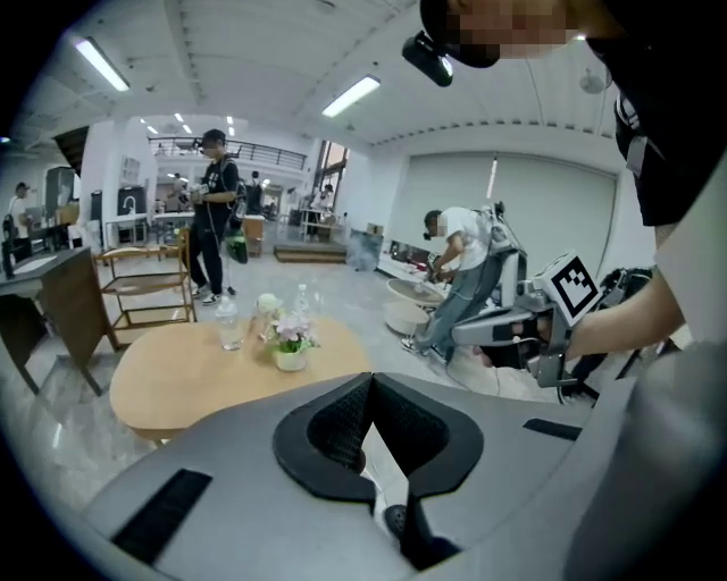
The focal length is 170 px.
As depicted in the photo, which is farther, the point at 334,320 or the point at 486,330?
the point at 334,320

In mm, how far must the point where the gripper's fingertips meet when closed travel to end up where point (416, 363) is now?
1372

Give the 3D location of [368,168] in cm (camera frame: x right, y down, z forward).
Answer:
(-2.9, -292.7, 356.2)

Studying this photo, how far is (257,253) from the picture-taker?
9.558 feet

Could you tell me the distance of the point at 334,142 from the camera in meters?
2.86

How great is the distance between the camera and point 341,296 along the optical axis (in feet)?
7.13

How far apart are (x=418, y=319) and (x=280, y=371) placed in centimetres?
137.9

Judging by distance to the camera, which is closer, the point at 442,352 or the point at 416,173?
the point at 442,352

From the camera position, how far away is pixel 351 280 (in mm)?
2808

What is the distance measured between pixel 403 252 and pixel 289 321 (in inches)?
122.22

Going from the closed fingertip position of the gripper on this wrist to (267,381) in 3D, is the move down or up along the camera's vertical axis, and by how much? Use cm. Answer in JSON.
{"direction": "down", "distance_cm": 22.7}

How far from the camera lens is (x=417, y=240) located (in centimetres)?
308.8

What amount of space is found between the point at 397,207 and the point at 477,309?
2.87 meters

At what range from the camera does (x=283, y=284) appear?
2112mm

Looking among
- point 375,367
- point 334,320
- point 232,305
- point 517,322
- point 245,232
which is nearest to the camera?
point 517,322

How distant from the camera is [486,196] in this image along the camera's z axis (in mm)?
2098

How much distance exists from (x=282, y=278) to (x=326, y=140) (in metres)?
2.95

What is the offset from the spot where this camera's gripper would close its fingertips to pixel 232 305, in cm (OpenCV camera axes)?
(-46.6, -0.7, 37.4)

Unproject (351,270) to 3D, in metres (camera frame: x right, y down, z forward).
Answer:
(-0.357, -0.417, 3.338)

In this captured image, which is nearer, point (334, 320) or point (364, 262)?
point (334, 320)

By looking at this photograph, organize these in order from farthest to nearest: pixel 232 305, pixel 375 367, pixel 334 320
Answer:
pixel 375 367
pixel 334 320
pixel 232 305

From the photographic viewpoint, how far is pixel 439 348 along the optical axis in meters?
1.42

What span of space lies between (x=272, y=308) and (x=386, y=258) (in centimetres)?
311.3

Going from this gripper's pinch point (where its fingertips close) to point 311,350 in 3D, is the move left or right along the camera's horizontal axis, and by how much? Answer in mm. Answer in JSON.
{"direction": "left", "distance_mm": 234}

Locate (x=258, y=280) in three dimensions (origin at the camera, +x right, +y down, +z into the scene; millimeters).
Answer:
(-1448, -143, 2009)

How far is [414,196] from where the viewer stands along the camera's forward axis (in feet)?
9.84

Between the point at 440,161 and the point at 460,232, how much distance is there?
8.278ft
